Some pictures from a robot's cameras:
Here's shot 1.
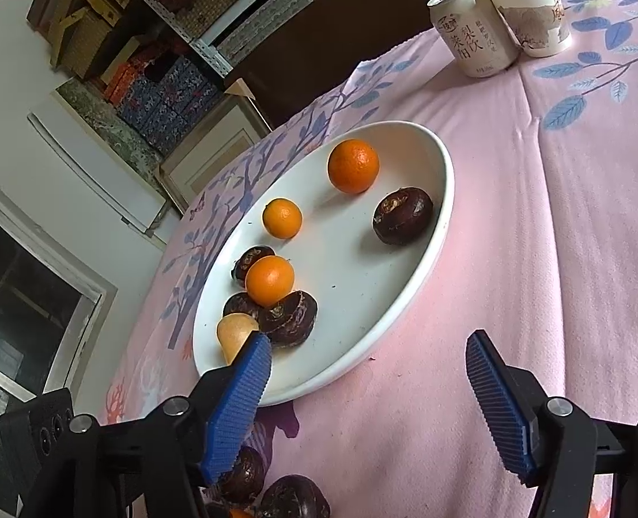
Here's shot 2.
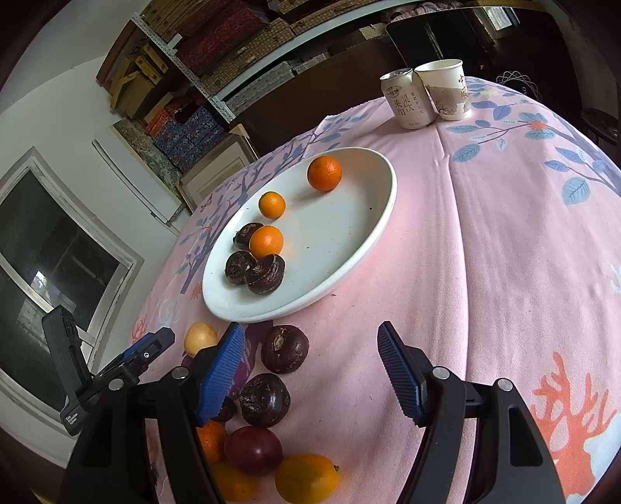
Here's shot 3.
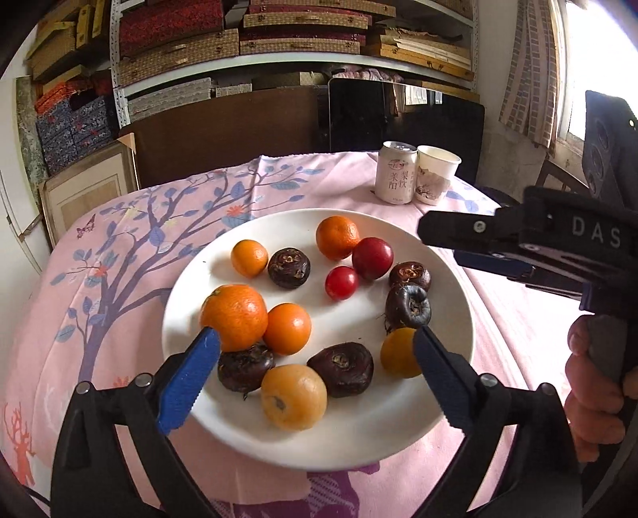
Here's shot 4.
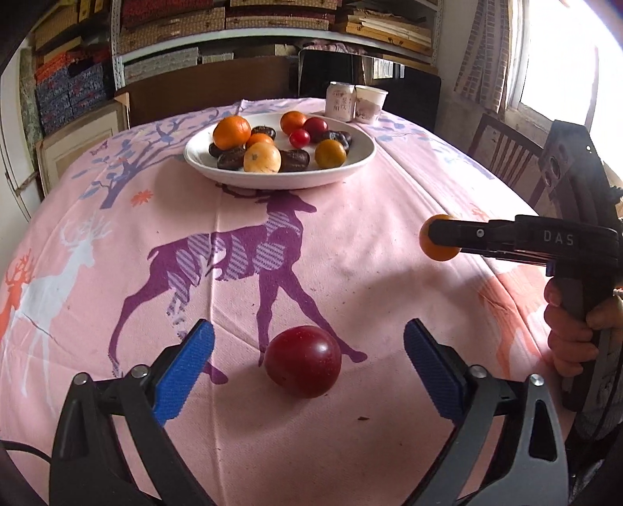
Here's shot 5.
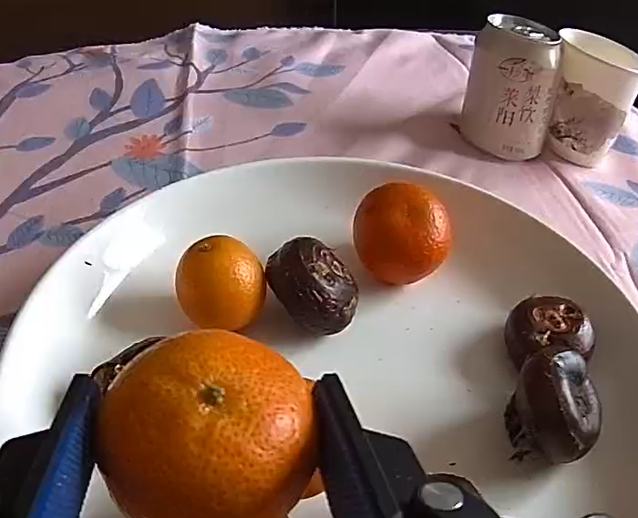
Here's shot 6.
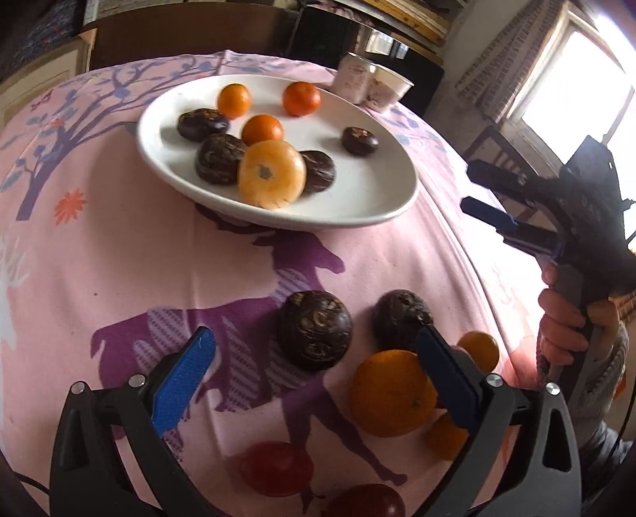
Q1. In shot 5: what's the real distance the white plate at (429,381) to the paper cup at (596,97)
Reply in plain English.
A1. The Euclidean distance from the white plate at (429,381) to the paper cup at (596,97) measures 24.8 centimeters.

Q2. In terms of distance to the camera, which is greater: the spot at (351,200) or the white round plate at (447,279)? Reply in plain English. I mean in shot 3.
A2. When the spot at (351,200) and the white round plate at (447,279) are compared by camera distance, the farther is the spot at (351,200).

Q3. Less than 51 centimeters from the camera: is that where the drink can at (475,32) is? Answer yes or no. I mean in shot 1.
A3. yes

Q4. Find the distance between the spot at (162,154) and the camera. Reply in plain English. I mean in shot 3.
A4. In camera coordinates, the spot at (162,154) has a depth of 82.9 centimeters.

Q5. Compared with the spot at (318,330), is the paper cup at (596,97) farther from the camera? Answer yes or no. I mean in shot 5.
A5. yes

